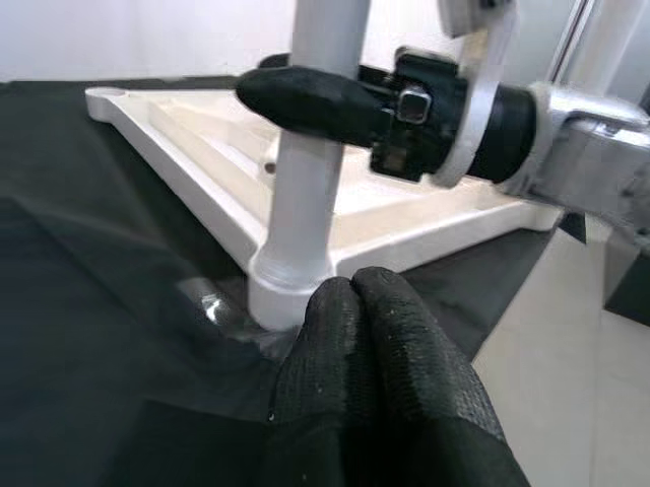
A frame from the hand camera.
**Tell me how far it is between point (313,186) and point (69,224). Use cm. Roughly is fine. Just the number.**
21

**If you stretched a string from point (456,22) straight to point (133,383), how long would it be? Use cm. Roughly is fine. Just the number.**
22

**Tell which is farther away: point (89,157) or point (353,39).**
point (89,157)

